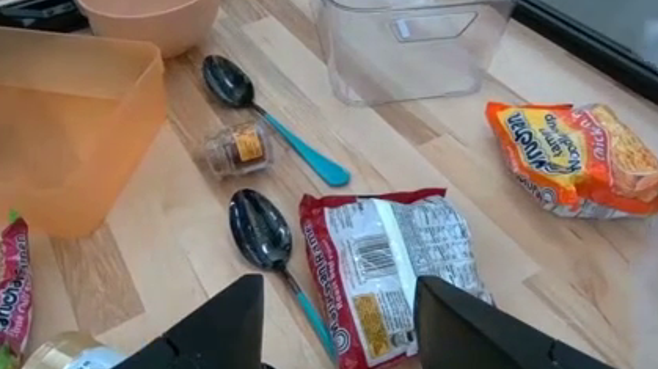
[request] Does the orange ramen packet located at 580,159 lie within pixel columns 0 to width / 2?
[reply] no
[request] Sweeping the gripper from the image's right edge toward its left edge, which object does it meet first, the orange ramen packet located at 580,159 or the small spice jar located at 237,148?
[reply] the orange ramen packet
